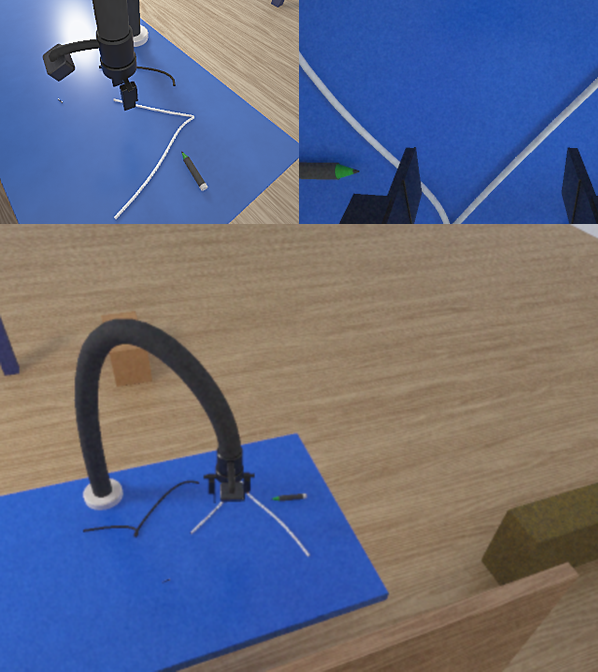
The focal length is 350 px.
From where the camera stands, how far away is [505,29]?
22.5 centimetres

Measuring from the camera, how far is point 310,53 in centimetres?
24.3

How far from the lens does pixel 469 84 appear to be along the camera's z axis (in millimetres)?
246

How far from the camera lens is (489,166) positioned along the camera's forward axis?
0.278m

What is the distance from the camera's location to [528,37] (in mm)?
226

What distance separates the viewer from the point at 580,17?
0.216m

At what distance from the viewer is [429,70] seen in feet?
0.798

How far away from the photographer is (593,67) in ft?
0.761
